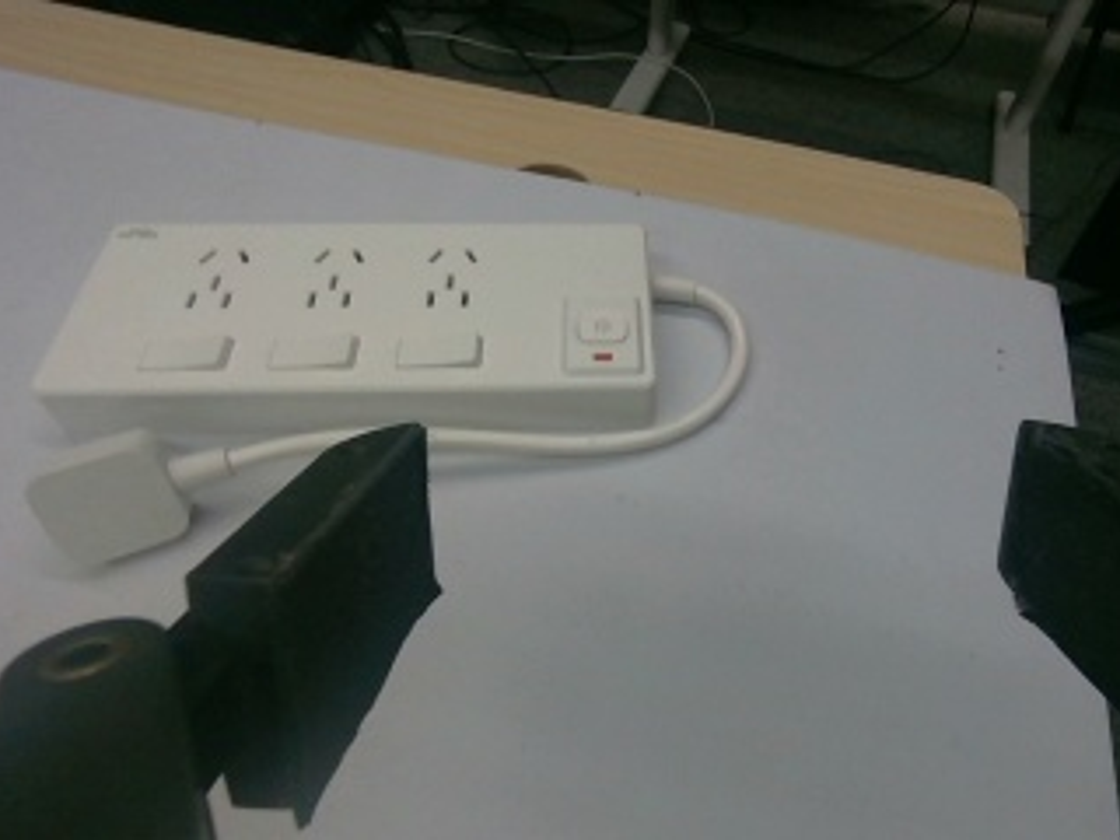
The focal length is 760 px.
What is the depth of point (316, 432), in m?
0.275
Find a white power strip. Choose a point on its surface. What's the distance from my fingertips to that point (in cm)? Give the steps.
Where the fingertips would meet: at (706, 463), depth ≈ 11.2 cm
White power strip: at (246, 327), depth ≈ 27.4 cm
Forward = object depth − fingertip depth = 27.4 − 11.2 = 16.2 cm
Right of the fingertips ≈ -15.3 cm
Down from the fingertips ≈ -4.0 cm
Distance = √(forward² + right² + down²) = √(16.2² + (-15.3)² + (-4.0)²) = 22.6 cm
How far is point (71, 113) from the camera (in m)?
0.384
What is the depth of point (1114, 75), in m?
1.678
